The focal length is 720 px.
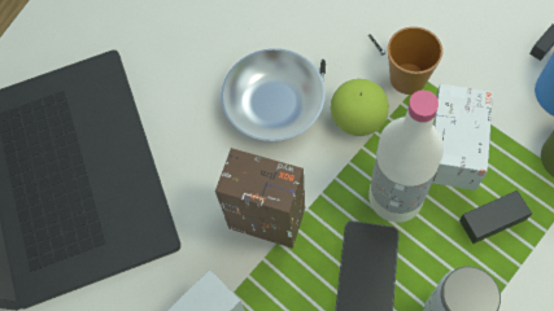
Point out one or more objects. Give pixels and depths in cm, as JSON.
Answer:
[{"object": "box", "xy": [463, 135], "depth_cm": 99.3}, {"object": "bottle", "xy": [406, 161], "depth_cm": 84.4}, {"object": "block", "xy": [546, 42], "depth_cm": 109.6}]

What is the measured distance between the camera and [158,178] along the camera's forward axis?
1.060m

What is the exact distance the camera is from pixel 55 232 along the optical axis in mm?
1034

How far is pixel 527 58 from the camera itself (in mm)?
1118

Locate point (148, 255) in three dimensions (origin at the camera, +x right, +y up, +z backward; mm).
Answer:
(-180, -140, -1016)

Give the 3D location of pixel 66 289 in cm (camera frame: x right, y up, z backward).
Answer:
(-29.0, -18.4, -100.3)

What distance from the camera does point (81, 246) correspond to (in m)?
1.024

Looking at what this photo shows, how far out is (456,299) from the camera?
837 mm

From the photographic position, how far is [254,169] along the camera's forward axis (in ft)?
2.939

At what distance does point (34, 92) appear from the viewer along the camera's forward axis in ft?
3.683

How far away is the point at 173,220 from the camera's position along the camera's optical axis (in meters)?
1.035
